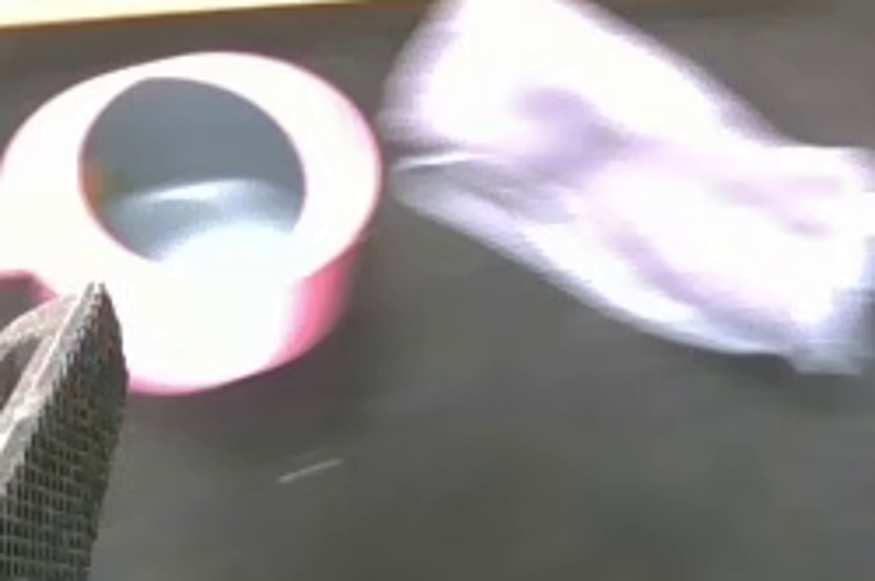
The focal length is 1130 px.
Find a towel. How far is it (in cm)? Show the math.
Location: (582, 152)
Edge pixels: (602, 311), (709, 82)
Size in pixels = √((709 - 602)² + (311 - 82)²) = 253 px
Actual size ≈ 8.7 cm
Depth = focal length × actual size / size in pixels = 1130 × 8.7 / 253 = 38.9 cm
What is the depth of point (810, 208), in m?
0.36
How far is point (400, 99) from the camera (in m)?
0.41
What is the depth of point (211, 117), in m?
0.36
